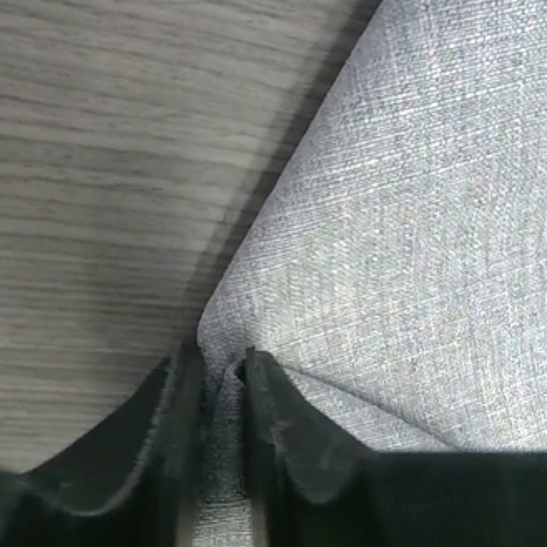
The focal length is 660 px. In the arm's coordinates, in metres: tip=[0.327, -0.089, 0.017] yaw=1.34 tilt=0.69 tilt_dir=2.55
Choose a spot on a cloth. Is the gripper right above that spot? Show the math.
Cloth: pixel (504, 246)
Where the gripper would land: (214, 358)
Gap right in the image ≈ 0.072 m
Gap up in the image ≈ 0.024 m
Image right, in the arm's axes = (cos(yaw), sin(yaw)) = (cos(1.34), sin(1.34)) = (0.229, 0.973)
Image up, in the arm's axes = (-sin(yaw), cos(yaw)) = (-0.973, 0.229)
Move = gap right × image right + gap up × image up = 0.072 × (0.229, 0.973) + 0.024 × (-0.973, 0.229) = (-0.007, 0.076) m
Goal = tip + move = (0.327, -0.089) + (-0.007, 0.076) = (0.320, -0.013) m
Length of the move = √((-0.007)² + 0.076²) = 0.076 m
Lined up (within 0.02 m)? 0.076 ≥ 0.02, so no
